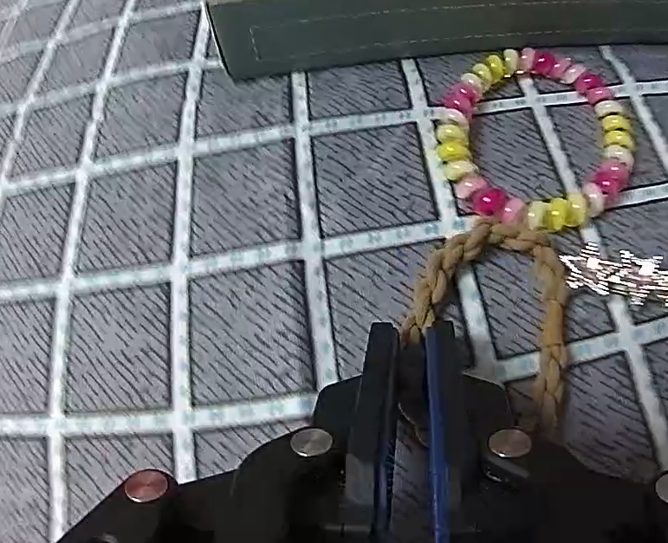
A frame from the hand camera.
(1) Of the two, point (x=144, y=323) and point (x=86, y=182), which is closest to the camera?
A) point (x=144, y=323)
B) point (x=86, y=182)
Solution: A) point (x=144, y=323)
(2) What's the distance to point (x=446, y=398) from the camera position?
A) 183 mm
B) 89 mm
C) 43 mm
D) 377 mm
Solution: B) 89 mm
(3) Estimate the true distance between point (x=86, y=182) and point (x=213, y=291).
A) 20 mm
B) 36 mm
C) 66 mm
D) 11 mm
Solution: C) 66 mm
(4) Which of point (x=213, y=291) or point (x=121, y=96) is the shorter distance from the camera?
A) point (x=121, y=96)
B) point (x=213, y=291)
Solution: B) point (x=213, y=291)
